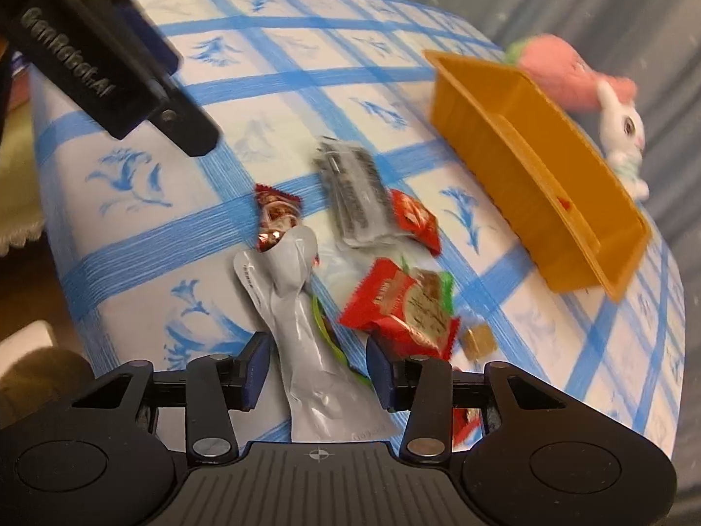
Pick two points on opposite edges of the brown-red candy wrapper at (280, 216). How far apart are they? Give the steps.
Real size ≈ 2.3 cm
Endpoints: (259, 218), (301, 216)
Apparent size = sqrt((301 - 259)^2 + (218 - 216)^2) = 42 px
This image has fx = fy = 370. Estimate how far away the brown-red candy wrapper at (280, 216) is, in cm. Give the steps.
Distance from the camera = focal length * real size / apparent size = 370 * 2.3 / 42 = 20.3 cm
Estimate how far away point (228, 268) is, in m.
0.180
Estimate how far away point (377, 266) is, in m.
0.188
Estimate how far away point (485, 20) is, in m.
0.696
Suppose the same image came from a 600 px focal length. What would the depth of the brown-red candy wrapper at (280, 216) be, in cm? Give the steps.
Distance from the camera = focal length * real size / apparent size = 600 * 2.3 / 42 = 32.9 cm
